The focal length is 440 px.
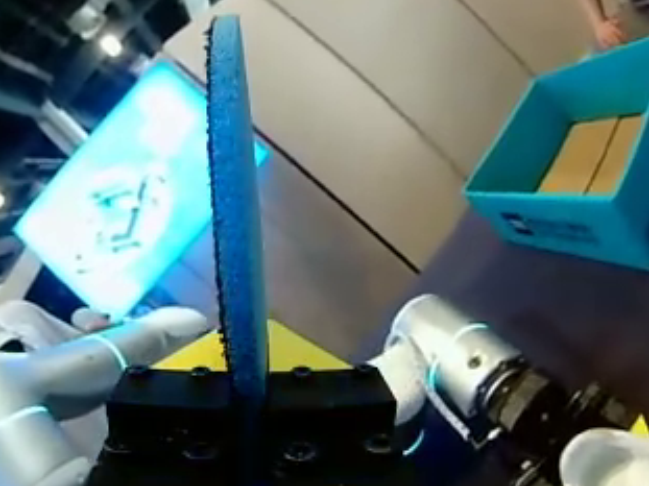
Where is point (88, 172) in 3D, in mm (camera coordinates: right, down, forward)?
(-995, -277, 1656)

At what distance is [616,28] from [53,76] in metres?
7.219

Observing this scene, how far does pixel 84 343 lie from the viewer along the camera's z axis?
19.87 inches

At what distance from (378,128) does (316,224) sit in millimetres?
603

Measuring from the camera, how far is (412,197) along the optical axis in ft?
7.289

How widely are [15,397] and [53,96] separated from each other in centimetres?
716.0

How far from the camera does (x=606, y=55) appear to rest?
0.566 m

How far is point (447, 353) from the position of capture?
49.5 cm

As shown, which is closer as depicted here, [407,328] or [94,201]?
[407,328]

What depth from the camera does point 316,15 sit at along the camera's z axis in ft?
6.846

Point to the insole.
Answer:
[234,236]

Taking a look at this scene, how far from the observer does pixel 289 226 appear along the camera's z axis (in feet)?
6.772

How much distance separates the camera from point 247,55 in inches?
76.55

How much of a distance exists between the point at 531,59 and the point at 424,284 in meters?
2.076

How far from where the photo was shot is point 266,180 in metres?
1.987

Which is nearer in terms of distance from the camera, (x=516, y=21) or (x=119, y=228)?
(x=119, y=228)

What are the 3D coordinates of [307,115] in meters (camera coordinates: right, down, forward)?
(-0.074, -0.609, 2.052)

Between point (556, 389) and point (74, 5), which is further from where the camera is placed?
point (74, 5)
